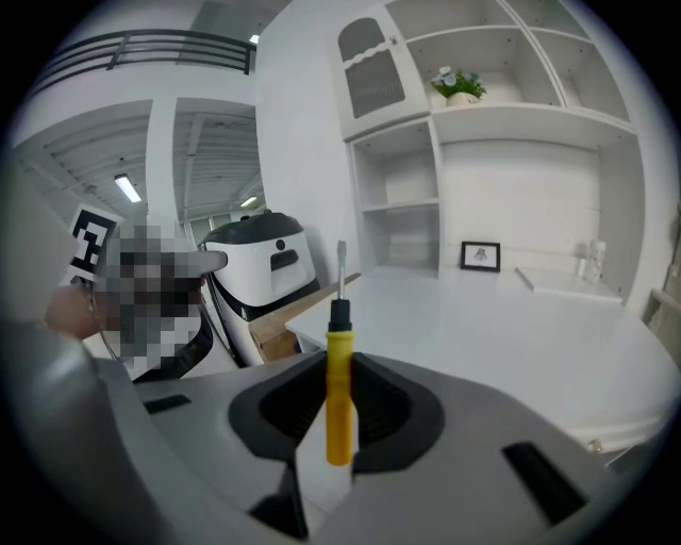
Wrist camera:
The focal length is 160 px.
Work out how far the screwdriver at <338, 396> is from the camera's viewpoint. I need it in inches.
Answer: 3.8 in
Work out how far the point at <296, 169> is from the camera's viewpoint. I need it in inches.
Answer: 37.9 in
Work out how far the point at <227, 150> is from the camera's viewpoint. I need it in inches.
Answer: 70.6 in
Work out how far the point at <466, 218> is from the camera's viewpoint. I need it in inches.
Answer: 20.6 in
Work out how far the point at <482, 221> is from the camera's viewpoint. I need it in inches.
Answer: 19.3 in
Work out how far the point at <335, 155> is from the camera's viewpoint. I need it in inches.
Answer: 30.0 in
